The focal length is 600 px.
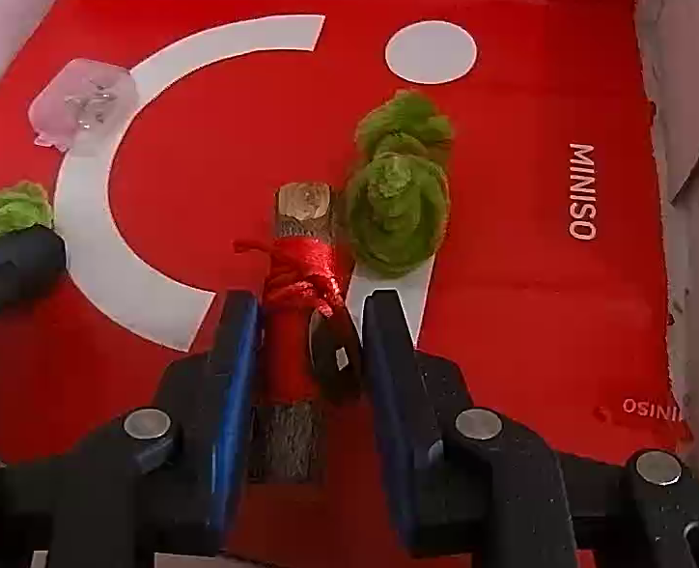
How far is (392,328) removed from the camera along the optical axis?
0.105 meters

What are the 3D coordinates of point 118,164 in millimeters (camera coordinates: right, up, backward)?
(-77, 38, -185)

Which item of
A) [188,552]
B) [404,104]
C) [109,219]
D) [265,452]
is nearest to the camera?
[188,552]

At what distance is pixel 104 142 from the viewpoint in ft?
0.627

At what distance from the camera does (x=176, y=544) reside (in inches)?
2.71

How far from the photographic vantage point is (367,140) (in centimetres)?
15.3

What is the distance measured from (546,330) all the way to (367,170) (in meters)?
0.060

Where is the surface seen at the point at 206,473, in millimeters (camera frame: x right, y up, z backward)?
(-18, -26, -75)

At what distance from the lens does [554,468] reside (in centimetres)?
7.3

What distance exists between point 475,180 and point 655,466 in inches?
4.42

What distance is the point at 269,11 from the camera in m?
0.214

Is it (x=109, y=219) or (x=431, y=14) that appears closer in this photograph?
(x=109, y=219)

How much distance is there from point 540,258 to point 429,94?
0.227 feet

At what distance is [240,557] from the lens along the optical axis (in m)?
0.121

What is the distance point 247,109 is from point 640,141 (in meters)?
0.130

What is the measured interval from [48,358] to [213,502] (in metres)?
0.103

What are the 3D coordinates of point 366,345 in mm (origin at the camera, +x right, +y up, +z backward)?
(3, -11, -109)

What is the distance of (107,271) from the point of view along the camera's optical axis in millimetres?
164

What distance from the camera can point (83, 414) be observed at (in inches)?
5.59

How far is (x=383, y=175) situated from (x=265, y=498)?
7.9cm

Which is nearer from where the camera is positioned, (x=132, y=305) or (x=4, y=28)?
(x=132, y=305)

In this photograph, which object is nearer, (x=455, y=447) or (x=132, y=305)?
(x=455, y=447)

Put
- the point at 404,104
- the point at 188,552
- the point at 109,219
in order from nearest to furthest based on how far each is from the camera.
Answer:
the point at 188,552 → the point at 404,104 → the point at 109,219
